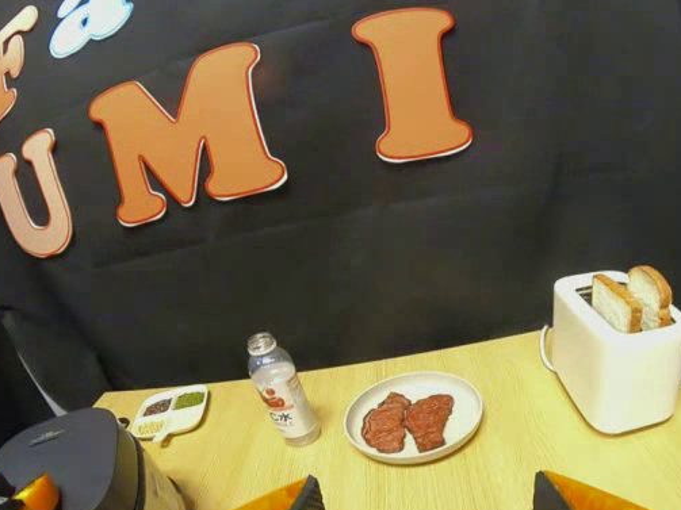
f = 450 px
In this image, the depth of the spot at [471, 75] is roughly 24.7 in.
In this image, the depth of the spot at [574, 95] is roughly 23.9 in.
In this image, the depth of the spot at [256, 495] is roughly 18.6 in.
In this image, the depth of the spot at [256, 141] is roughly 27.8 in.
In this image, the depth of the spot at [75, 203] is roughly 29.5 in.
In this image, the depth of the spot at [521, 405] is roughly 20.1 in.
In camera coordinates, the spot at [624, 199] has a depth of 25.2 in.
